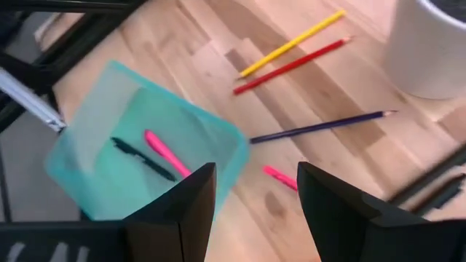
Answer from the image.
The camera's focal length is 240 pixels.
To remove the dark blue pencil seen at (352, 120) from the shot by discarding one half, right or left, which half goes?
right

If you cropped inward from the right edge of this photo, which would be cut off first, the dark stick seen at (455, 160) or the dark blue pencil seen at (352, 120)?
the dark stick

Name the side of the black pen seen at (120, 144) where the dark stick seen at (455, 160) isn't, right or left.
left

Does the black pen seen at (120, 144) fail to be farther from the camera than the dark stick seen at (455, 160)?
no

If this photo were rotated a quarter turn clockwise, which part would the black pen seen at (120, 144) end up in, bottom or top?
top

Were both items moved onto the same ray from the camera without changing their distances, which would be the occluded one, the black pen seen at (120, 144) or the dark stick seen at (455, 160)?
the black pen

